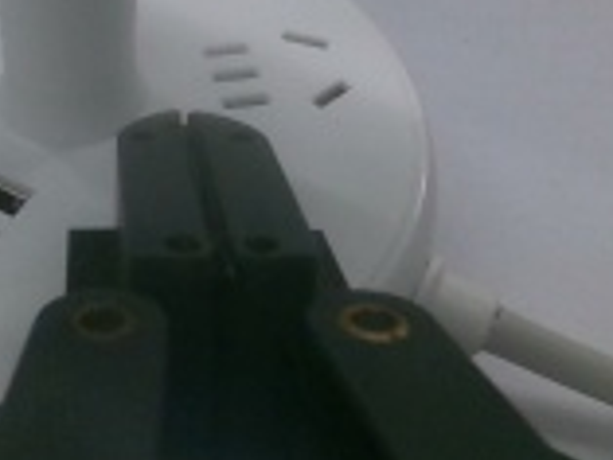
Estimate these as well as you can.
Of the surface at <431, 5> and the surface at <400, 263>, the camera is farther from the surface at <431, 5>.
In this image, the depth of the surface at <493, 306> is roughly 12.9 cm.
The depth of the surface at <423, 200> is 13.0 cm.
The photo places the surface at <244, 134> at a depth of 10.8 cm.
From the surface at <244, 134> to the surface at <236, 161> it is 1.3 cm.
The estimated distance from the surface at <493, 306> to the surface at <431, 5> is 10.1 cm.
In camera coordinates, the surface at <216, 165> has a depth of 9.4 cm.
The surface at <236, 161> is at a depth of 9.6 cm.
